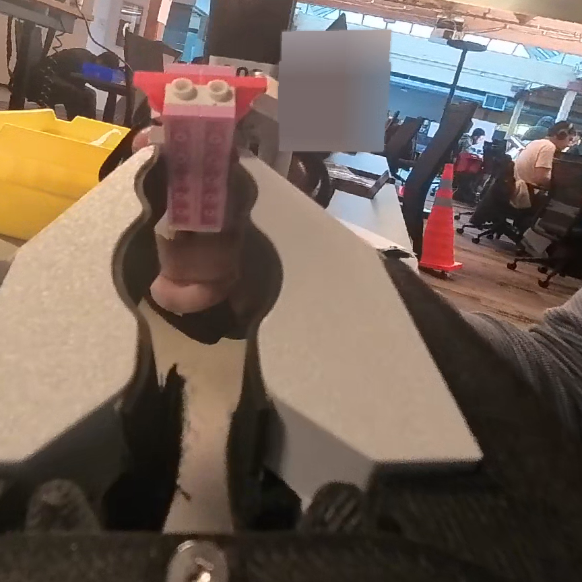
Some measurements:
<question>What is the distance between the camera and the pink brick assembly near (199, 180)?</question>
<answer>13.2 cm</answer>
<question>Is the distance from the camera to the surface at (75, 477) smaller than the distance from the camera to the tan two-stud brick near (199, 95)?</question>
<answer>yes</answer>
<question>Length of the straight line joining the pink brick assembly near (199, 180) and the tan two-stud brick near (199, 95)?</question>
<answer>2.2 cm</answer>
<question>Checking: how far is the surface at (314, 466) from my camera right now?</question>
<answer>7.4 cm</answer>
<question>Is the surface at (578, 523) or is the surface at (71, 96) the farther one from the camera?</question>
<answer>the surface at (71, 96)</answer>
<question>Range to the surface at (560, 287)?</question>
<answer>465.5 cm</answer>
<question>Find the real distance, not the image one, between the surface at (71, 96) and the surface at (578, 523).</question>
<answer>395.8 cm</answer>
